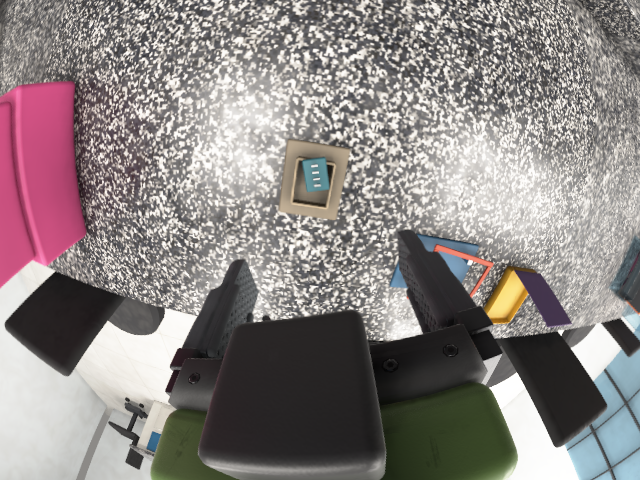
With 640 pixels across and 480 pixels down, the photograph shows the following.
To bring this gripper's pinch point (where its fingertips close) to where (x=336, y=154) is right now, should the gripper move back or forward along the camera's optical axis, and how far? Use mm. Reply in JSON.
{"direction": "forward", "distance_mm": 145}

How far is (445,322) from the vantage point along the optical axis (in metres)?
0.082

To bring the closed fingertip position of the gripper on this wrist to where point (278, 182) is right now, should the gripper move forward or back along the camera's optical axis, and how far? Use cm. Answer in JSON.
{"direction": "forward", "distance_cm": 16.9}

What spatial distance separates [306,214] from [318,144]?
0.312 feet

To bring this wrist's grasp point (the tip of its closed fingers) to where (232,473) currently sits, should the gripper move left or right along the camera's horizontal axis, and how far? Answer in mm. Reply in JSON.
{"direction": "left", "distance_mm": 17}

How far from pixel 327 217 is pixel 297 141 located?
10.9 centimetres

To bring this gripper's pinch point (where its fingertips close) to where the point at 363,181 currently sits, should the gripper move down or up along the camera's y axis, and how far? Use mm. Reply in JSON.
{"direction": "up", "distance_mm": 93}

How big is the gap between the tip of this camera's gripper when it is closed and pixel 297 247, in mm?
218

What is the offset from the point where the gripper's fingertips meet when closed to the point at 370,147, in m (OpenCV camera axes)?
(0.063, -0.134, 0.148)

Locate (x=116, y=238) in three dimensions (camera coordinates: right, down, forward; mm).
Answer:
(-377, -3, 362)

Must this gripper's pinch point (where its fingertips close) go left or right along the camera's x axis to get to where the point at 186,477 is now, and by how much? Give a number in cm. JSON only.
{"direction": "left", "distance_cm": 3.5}

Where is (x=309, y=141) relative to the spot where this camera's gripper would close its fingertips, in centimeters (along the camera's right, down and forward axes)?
(-1.5, -13.8, 14.1)

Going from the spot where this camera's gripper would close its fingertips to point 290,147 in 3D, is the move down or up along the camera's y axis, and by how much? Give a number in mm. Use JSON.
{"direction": "up", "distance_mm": 130}

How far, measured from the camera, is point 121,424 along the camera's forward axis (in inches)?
102.32

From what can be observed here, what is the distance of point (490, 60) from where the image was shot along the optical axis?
0.237m

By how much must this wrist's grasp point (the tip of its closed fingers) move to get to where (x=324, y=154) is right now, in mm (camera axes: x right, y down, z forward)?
(3, -122, 145)

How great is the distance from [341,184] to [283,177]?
0.248 feet

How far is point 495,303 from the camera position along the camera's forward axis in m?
0.436

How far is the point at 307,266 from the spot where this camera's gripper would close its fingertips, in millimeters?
233

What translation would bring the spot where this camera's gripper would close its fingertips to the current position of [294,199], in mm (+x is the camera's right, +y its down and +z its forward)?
(-36, -68, 170)
